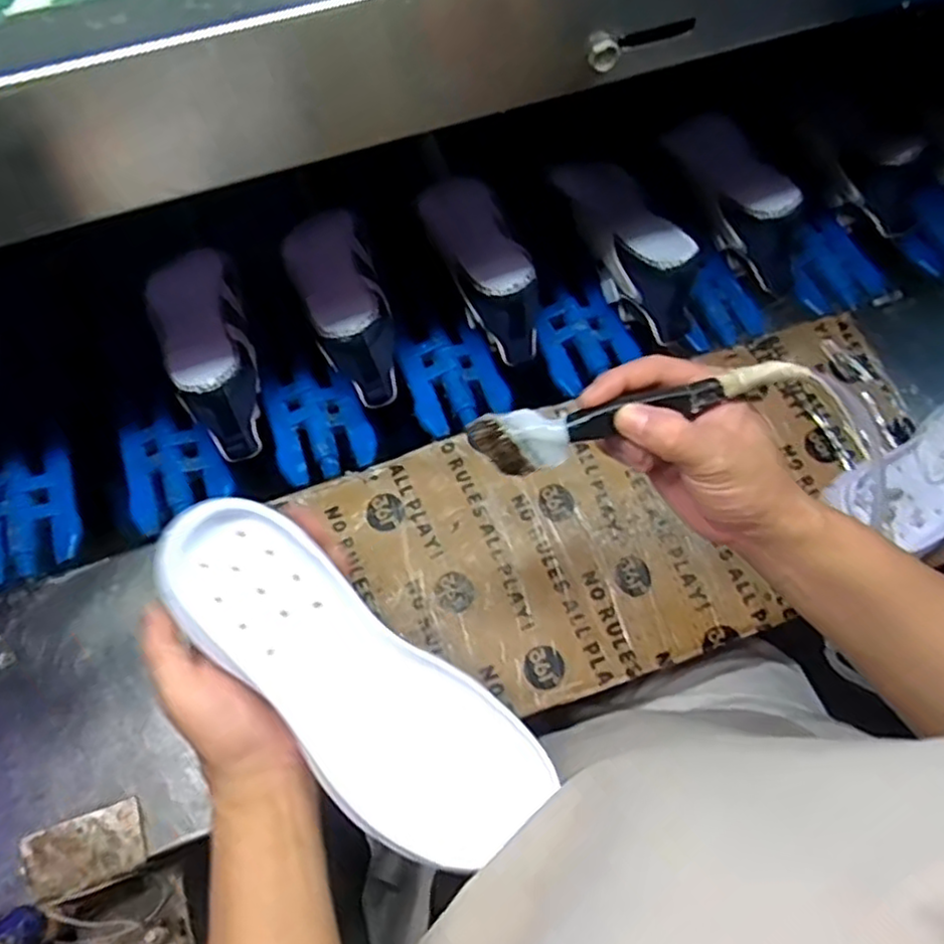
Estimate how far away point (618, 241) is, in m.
0.66
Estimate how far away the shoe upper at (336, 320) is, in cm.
65.7
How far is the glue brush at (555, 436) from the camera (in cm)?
37.5
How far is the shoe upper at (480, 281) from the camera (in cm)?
69.8
